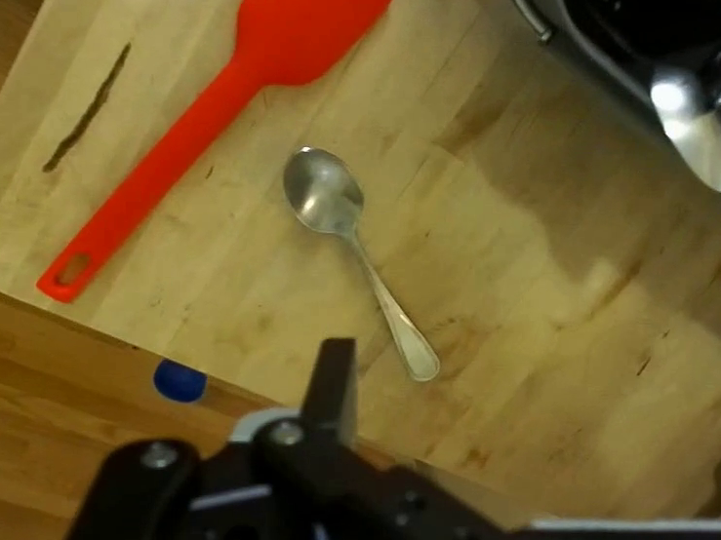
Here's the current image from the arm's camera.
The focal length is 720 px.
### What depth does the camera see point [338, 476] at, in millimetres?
approximately 100 millimetres

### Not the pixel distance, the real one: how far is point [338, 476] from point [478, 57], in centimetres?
approximately 34.7 centimetres

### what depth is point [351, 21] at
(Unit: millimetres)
approximately 380 millimetres

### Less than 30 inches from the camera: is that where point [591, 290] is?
yep

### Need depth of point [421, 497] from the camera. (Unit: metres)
approximately 0.091 metres

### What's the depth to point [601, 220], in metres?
approximately 0.469 metres

